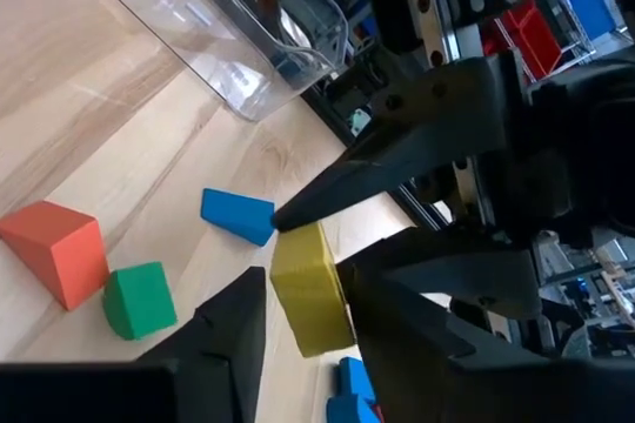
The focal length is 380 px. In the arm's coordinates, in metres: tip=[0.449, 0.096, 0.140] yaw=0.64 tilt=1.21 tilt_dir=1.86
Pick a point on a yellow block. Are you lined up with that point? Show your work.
Yellow block: at (303, 268)
Where the gripper would land if lowered vertically: (96, 391)
Offset right in the picture ≈ -0.010 m, after correcting for the viewing angle (in raw pixels, the point is right of the landing spot)
Offset up in the picture ≈ -0.005 m, after correcting for the viewing angle (in raw pixels, the point is above the landing spot)
Picture right, in the arm's axes = (cos(yaw), sin(yaw)) = (cos(0.64), sin(0.64)) = (0.802, 0.597)
Picture up, in the arm's axes = (-sin(yaw), cos(yaw)) = (-0.597, 0.802)
Move = offset right × picture right + offset up × picture up = -0.010 × (0.802, 0.597) + (-0.005) × (-0.597, 0.802) = (-0.005, -0.010) m
Goal = tip + move = (0.449, 0.096) + (-0.005, -0.010) = (0.444, 0.086) m
Distance to move = √((-0.005)² + (-0.010)²) = 0.011 m
Lined up (within 0.02 m)? 0.011 < 0.02, so yes
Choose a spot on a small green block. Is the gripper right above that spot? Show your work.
Small green block: at (139, 304)
Where the gripper would land if lowered vertically: (96, 391)
Offset right in the picture ≈ 0.003 m
Offset up in the picture ≈ 0.040 m
Picture right, in the arm's axes = (cos(yaw), sin(yaw)) = (cos(0.64), sin(0.64)) = (0.802, 0.597)
Picture up, in the arm's axes = (-sin(yaw), cos(yaw)) = (-0.597, 0.802)
Move = offset right × picture right + offset up × picture up = 0.003 × (0.802, 0.597) + 0.040 × (-0.597, 0.802) = (-0.021, 0.034) m
Goal = tip + move = (0.449, 0.096) + (-0.021, 0.034) = (0.428, 0.130) m
Distance to move = √((-0.021)² + 0.034²) = 0.040 m
Lined up (within 0.02 m)? 0.040 ≥ 0.02, so no
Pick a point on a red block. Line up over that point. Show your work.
Red block: at (49, 234)
Where the gripper would land if lowered vertically: (96, 391)
Offset right in the picture ≈ -0.052 m
Offset up in the picture ≈ 0.059 m
Picture right, in the arm's axes = (cos(yaw), sin(yaw)) = (cos(0.64), sin(0.64)) = (0.802, 0.597)
Picture up, in the arm's axes = (-sin(yaw), cos(yaw)) = (-0.597, 0.802)
Move = offset right × picture right + offset up × picture up = -0.052 × (0.802, 0.597) + 0.059 × (-0.597, 0.802) = (-0.077, 0.016) m
Goal = tip + move = (0.449, 0.096) + (-0.077, 0.016) = (0.372, 0.112) m
Distance to move = √((-0.077)² + 0.016²) = 0.079 m
Lined up already (within 0.02 m)? 0.079 ≥ 0.02, so no
